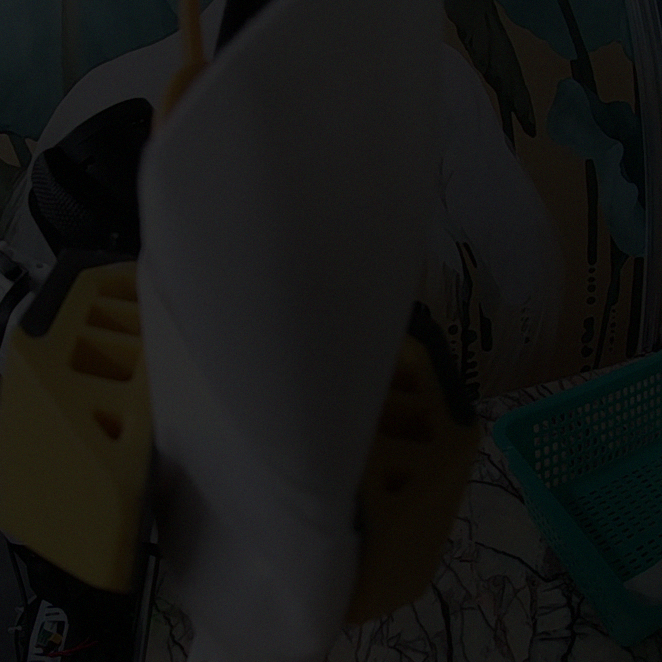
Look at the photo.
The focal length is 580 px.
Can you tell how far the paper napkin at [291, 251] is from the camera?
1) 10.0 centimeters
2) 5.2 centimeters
2
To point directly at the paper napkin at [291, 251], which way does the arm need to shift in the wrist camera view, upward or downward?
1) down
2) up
2
